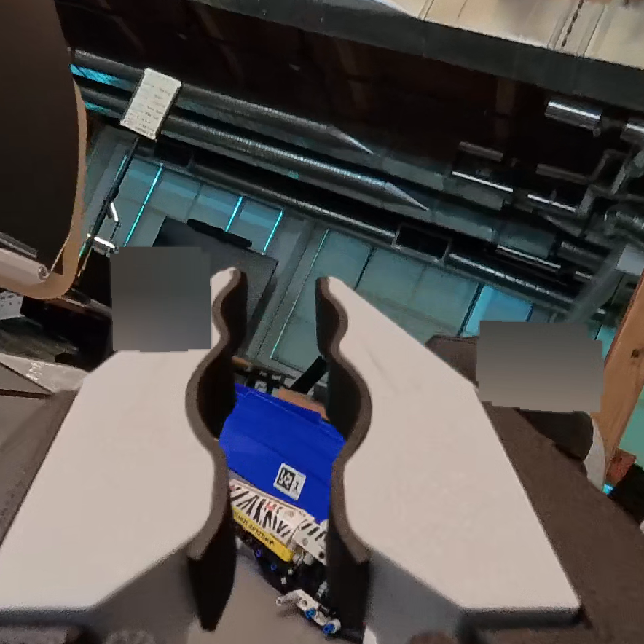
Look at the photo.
How far back is point (438, 420) relative to point (197, 591), as seen by the camera, in m? Tell me briefly.
=> It's 0.02m deeper.
Quick one: point (368, 563) or point (497, 158), which is farther out from the camera? Tell me briefly.
=> That would be point (497, 158).
From the viewpoint of this shot, is point (175, 584) under 0.1m away?
=> yes
Estimate the true distance between point (497, 158) and point (175, 584). (Unit: m) Tell me briefly.
=> Approximately 5.14m.
